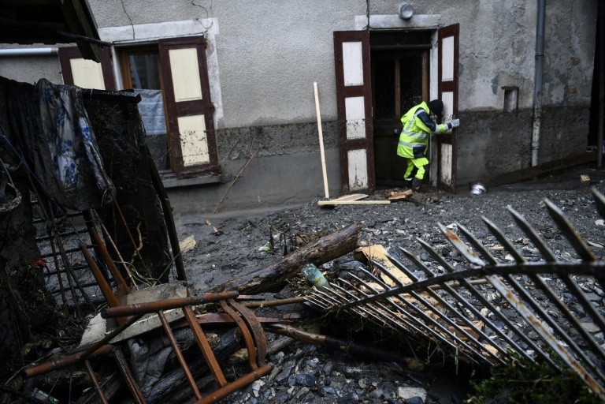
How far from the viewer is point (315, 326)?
3.24 meters

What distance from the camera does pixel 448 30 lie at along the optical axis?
22.4 ft

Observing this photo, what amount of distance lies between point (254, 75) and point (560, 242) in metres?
4.86

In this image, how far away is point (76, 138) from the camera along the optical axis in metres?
3.00

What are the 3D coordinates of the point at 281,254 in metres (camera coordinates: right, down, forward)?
(-0.25, 0.62, 4.91)

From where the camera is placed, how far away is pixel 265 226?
20.0 feet

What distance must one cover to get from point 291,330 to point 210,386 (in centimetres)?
66

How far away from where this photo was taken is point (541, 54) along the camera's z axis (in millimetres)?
7633

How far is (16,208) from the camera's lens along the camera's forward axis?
10.0 ft

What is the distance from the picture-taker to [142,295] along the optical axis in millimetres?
2967

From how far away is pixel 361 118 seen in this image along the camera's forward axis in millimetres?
7098

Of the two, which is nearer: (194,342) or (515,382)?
(515,382)

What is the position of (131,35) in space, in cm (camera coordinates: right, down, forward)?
(-257, -250, 623)

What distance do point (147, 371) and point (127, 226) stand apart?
1.32 meters

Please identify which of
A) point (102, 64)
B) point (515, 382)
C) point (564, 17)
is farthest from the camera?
point (564, 17)

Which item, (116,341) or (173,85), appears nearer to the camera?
(116,341)

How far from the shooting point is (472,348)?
2.11 meters

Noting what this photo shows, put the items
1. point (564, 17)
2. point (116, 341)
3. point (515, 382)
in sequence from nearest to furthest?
point (515, 382) → point (116, 341) → point (564, 17)

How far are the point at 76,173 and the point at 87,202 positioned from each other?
0.75 ft

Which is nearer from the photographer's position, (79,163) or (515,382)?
(515,382)

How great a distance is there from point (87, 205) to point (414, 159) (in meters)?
5.40

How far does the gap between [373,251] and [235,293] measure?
5.26 ft

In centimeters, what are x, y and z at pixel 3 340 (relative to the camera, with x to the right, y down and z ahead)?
(-203, 94, 281)
